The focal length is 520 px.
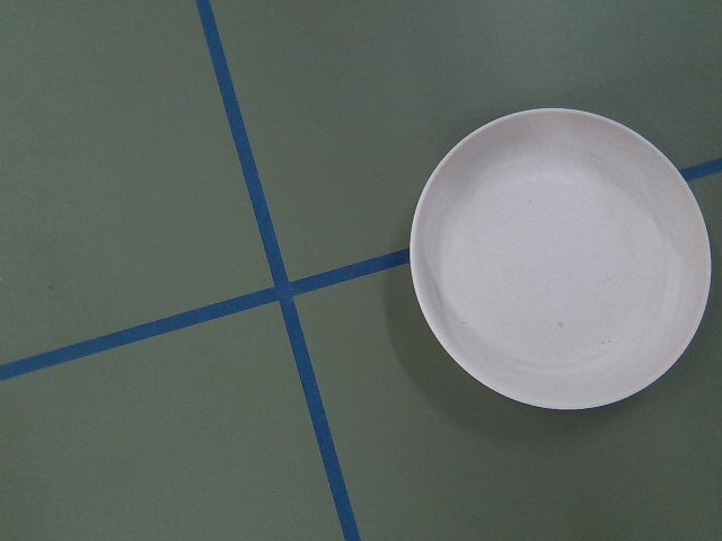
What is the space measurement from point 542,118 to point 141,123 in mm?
284

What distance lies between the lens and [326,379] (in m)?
0.359

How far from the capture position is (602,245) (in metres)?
0.367

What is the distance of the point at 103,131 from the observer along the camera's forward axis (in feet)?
1.233

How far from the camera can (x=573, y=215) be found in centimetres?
36.9

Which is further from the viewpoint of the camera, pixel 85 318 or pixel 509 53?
pixel 509 53

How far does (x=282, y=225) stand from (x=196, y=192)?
2.59 inches

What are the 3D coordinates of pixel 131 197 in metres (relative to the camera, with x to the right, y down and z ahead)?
(-0.163, -0.053, 0.371)

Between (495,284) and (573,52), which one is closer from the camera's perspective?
(495,284)

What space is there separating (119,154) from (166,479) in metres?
0.228

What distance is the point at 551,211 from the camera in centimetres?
36.9

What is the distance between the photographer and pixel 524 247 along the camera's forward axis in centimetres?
36.5

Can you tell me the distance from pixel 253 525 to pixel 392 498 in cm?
9.4

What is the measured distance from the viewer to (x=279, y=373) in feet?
1.177

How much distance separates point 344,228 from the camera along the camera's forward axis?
0.372 m

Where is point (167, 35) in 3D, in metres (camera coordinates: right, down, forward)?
(-0.143, -0.175, 0.385)

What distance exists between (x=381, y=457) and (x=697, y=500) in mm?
217

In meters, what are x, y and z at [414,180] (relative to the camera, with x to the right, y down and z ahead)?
(0.039, -0.066, 0.377)

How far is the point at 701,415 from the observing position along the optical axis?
14.18 inches

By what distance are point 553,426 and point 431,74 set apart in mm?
265
